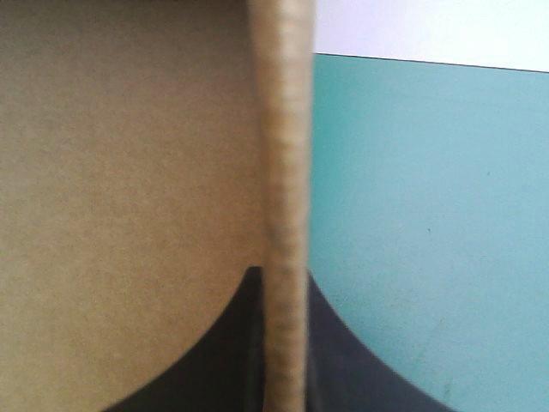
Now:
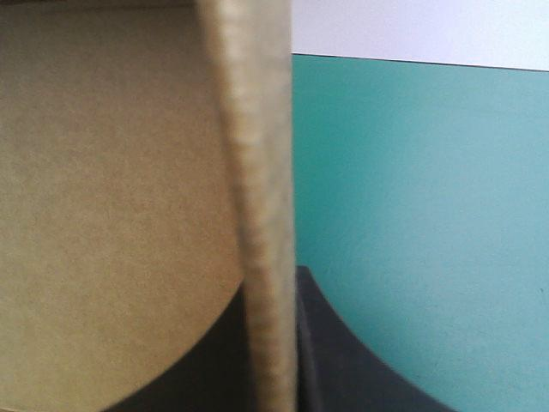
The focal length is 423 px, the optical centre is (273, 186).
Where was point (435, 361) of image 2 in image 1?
[349, 284]
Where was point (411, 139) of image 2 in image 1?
[334, 115]
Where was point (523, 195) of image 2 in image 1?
[417, 156]
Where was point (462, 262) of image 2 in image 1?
[371, 209]
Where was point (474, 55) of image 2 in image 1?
[384, 47]
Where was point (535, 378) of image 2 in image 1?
[422, 290]
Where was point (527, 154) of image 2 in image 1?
[421, 124]
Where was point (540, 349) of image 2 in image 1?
[426, 269]
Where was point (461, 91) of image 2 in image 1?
[374, 76]
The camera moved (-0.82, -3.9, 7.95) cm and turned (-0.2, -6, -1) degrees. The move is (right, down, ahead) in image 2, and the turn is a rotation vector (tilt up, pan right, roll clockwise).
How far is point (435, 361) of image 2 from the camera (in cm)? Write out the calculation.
In image 1: (349, 284)
Lens distortion: small
Without the rotation = (349, 284) rotated by (0.2, 6, 1) degrees = (394, 287)
Disparity in y = 287 − 361 = -74 px
Pixels from centre = 287 − 186 = 101 px
Depth = (focal length × move down − pixels from centre × move ahead) / disparity = (423 × (-3.9) − 101 × 7.95) / (-74) = (-1649.7 − 802.95) / (-74) = -2452.65 / (-74) = 33.1 cm
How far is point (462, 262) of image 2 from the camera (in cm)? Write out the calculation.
In image 1: (371, 209)
Lens distortion: small
Without the rotation = (371, 209) rotated by (0.2, 6, 1) degrees = (419, 210)
Disparity in y = 210 − 262 = -52 px
Pixels from centre = 210 − 186 = 24 px
Depth = (focal length × move down − pixels from centre × move ahead) / disparity = (423 × (-3.9) − 24 × 7.95) / (-52) = (-1649.7 − 190.8) / (-52) = -1840.5 / (-52) = 35.4 cm
